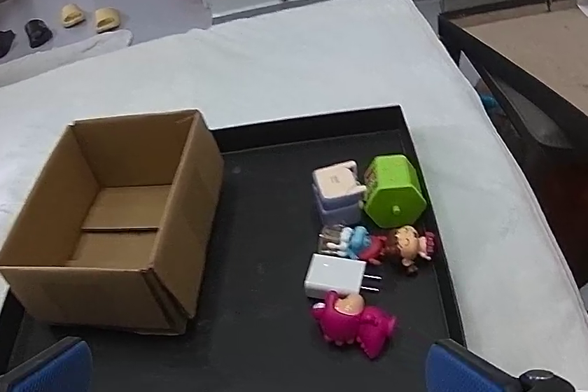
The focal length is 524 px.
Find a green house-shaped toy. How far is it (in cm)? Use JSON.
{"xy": [392, 190], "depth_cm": 44.0}
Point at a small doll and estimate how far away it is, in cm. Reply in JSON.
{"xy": [410, 246], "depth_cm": 42.2}
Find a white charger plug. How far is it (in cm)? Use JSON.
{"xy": [334, 276], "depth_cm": 42.5}
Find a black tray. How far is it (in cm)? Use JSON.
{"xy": [242, 384], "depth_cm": 39.6}
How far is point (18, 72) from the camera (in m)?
1.878
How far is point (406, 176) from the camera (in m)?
0.448
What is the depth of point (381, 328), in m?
0.382
